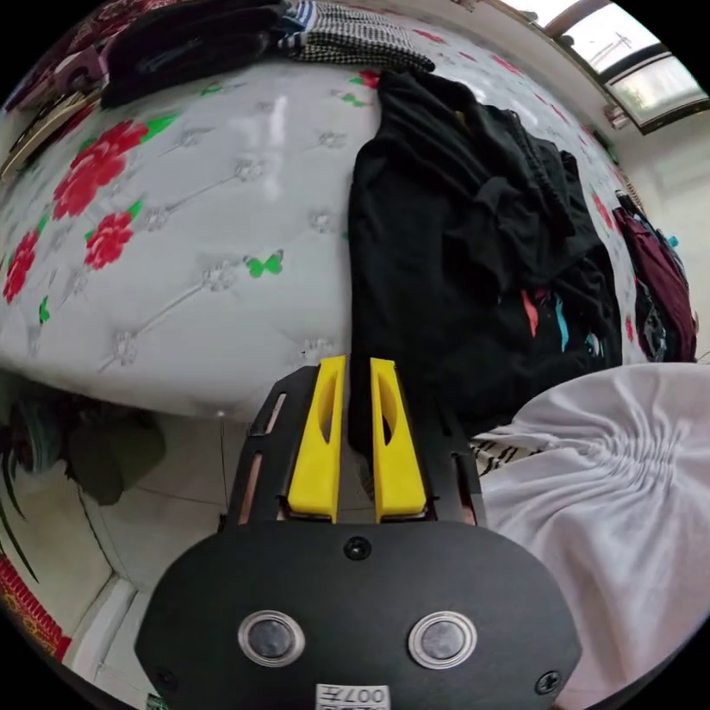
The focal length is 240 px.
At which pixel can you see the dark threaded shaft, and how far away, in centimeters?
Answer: I can't spot any dark threaded shaft.
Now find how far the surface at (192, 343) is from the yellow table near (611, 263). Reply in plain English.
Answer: I can't see the yellow table here.
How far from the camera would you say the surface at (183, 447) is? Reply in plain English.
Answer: 85.8 cm.
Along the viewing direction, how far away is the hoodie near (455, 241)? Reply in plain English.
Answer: 23.5 cm or so.
